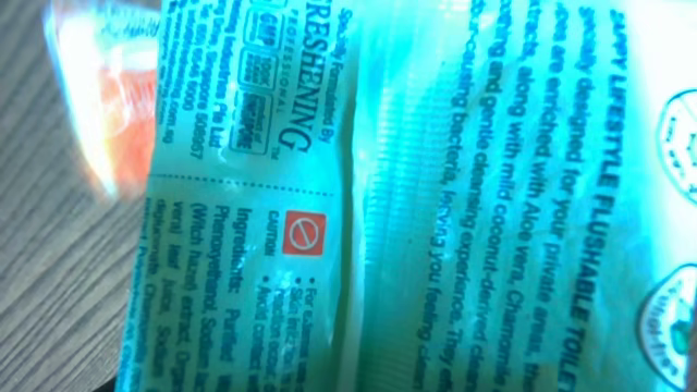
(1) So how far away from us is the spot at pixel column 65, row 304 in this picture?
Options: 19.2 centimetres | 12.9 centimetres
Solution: 19.2 centimetres
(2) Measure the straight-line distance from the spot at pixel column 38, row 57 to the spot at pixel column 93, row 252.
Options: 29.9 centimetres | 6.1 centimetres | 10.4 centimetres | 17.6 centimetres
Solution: 10.4 centimetres
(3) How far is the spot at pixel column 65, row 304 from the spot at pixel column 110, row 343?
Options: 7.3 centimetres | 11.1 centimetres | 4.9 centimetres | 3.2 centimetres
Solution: 3.2 centimetres
